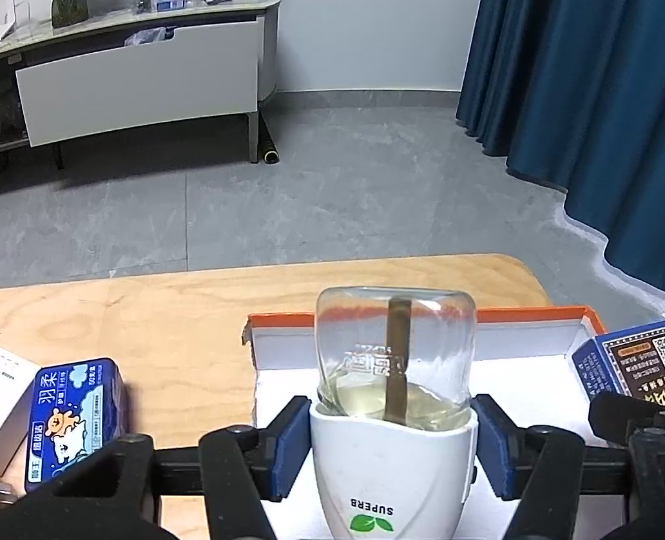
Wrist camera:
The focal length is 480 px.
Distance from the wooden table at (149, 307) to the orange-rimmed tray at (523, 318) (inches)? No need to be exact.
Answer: Looks like 10 inches.
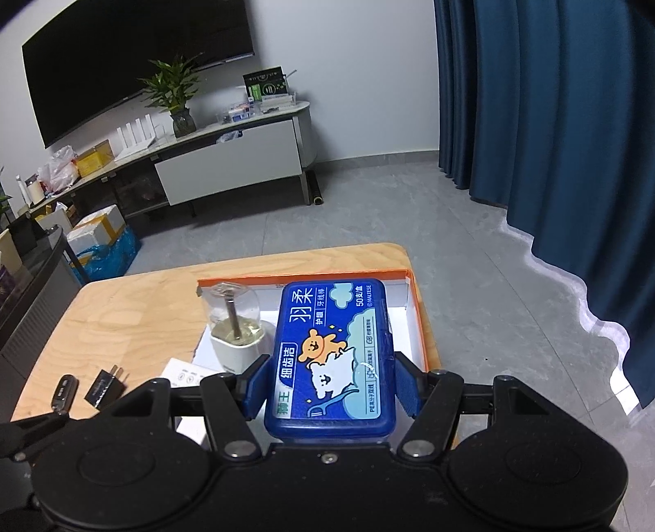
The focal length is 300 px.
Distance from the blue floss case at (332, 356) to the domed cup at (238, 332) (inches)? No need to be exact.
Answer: Looks like 5 inches.
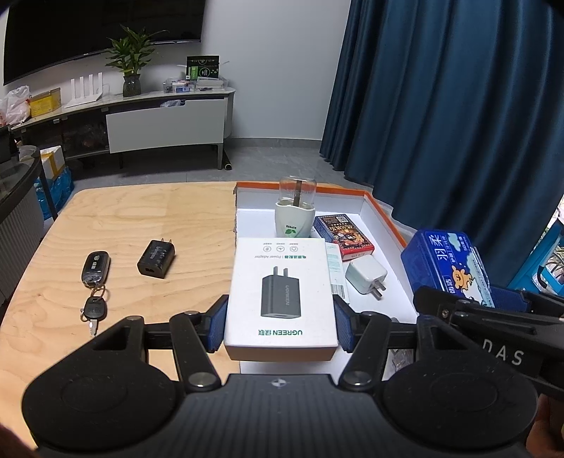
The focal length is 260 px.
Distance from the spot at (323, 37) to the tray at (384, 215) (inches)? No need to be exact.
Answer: Looks like 60 inches.
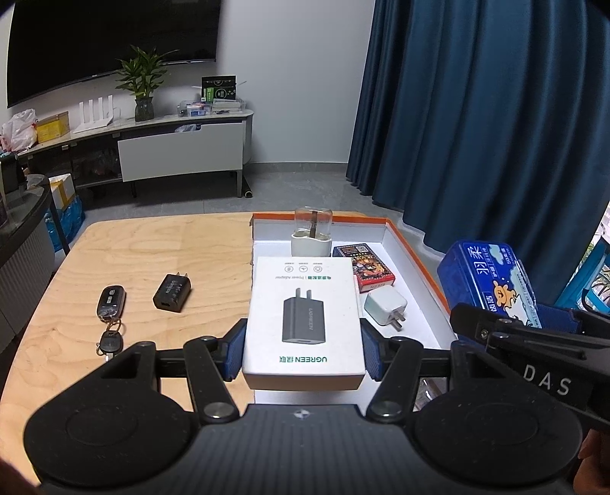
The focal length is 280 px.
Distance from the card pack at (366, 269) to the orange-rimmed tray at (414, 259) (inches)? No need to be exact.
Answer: Looks like 3 inches.
